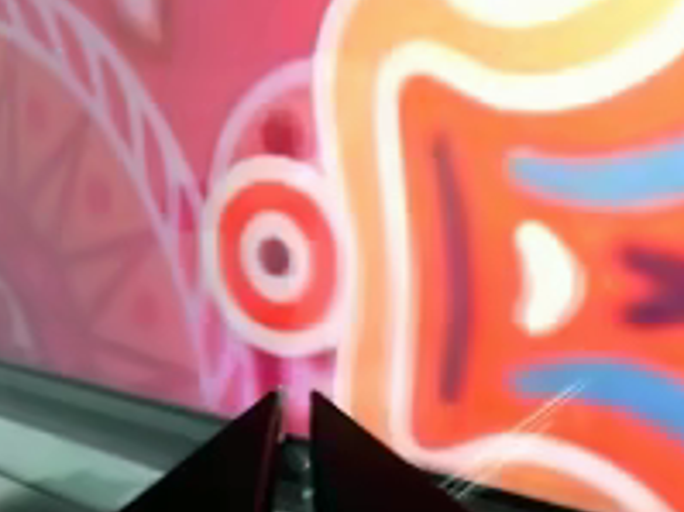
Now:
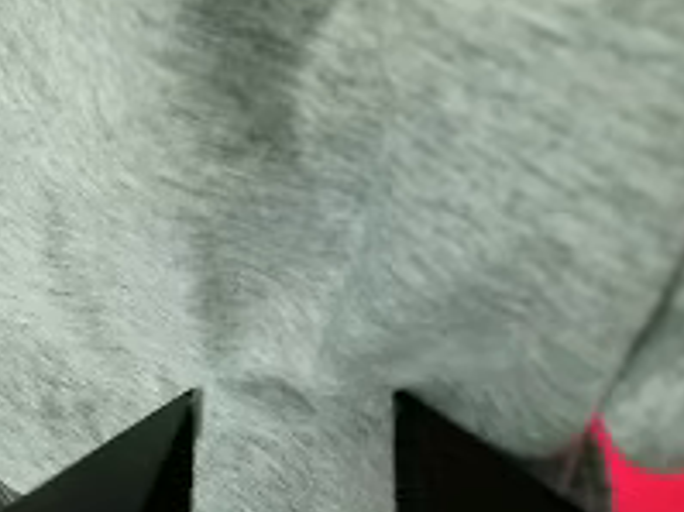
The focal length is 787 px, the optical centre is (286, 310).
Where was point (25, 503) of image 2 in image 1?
on the gripper
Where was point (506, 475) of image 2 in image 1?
on the gripper
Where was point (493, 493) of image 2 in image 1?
on the gripper
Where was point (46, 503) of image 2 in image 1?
on the gripper
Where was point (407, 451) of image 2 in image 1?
on the gripper
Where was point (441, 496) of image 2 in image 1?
on the gripper
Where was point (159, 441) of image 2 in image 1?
on the gripper
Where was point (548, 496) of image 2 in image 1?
on the gripper
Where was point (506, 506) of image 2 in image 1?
on the gripper
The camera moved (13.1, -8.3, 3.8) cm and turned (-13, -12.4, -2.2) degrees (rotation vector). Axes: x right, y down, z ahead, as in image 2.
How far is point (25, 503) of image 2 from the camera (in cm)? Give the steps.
Match in image 1: it moves with the camera, so can't triangulate
Depth ≈ 13.1 cm
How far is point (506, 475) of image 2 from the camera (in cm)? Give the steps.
Match in image 1: it moves with the camera, so can't triangulate
Depth ≈ 14.7 cm
